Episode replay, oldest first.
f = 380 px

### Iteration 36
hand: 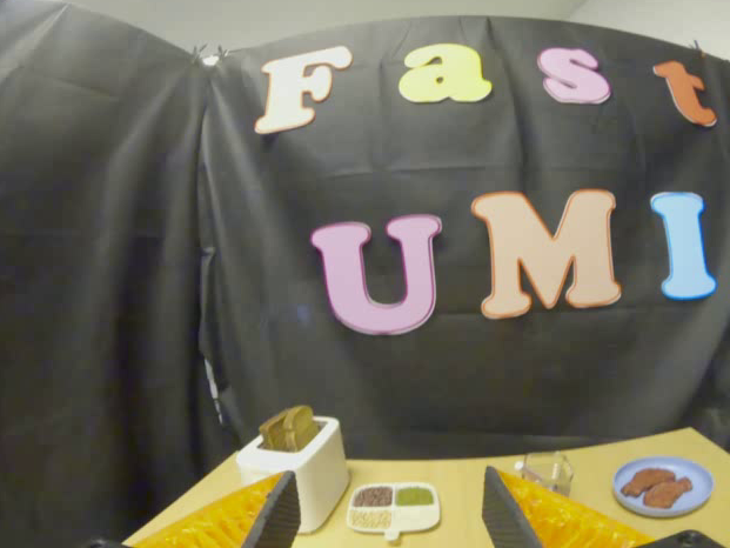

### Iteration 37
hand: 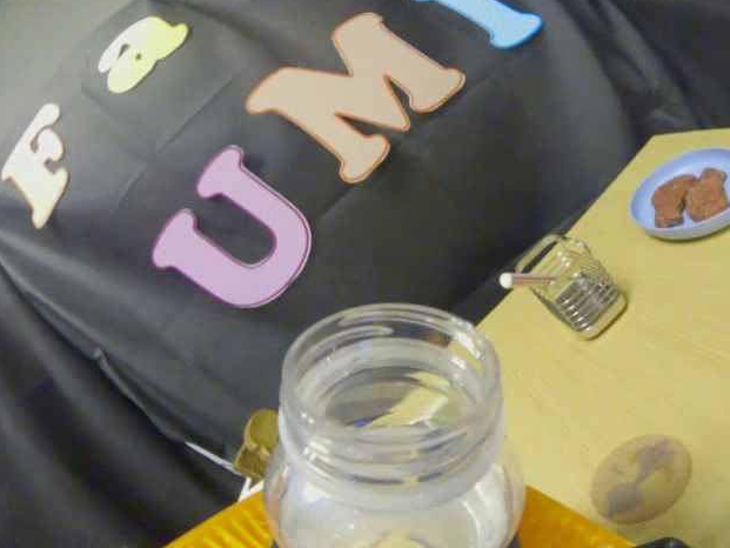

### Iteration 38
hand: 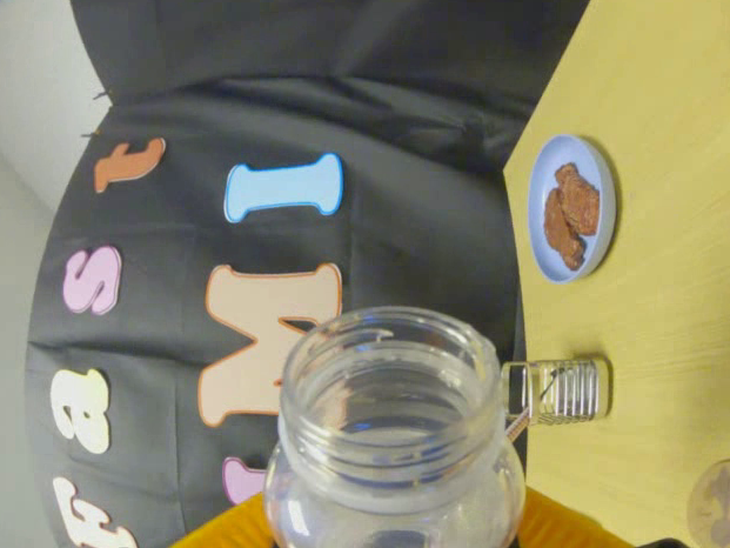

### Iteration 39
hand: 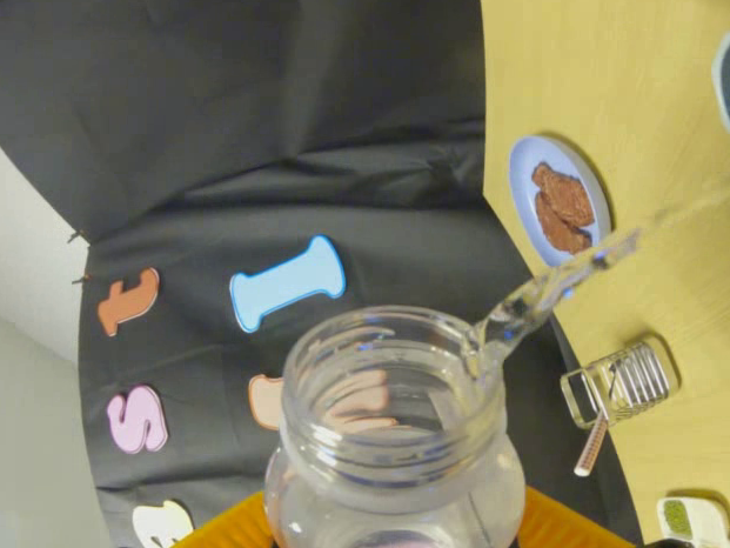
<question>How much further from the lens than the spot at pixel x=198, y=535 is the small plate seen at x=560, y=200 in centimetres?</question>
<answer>32.8 cm</answer>
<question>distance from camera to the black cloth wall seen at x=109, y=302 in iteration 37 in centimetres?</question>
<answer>74.3 cm</answer>
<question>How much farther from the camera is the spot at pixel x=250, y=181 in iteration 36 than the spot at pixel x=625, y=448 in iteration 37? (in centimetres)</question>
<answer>74.8 cm</answer>
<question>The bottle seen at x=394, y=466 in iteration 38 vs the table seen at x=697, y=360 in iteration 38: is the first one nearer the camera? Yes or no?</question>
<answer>yes</answer>
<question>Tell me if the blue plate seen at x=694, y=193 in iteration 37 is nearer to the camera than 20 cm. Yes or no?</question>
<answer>no</answer>
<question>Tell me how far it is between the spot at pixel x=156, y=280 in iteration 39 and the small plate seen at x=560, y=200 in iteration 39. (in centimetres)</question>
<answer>112.3 cm</answer>
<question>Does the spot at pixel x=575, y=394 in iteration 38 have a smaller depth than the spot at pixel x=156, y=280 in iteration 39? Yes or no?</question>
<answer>yes</answer>
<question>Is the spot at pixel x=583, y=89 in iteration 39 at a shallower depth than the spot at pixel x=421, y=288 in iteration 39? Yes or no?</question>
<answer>yes</answer>
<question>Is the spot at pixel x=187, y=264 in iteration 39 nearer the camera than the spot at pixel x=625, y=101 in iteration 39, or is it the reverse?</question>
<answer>the spot at pixel x=625, y=101 in iteration 39</answer>
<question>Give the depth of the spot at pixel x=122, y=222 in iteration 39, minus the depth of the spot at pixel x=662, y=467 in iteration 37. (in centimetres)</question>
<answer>105.3 cm</answer>
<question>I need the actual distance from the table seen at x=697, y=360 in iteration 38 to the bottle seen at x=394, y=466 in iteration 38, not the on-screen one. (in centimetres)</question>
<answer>27.2 cm</answer>
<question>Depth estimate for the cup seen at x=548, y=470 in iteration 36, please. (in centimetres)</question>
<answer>48.0 cm</answer>
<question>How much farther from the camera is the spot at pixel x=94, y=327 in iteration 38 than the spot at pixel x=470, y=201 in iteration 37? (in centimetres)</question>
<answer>14.1 cm</answer>
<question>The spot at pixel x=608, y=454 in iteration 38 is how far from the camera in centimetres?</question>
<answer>29.3 cm</answer>
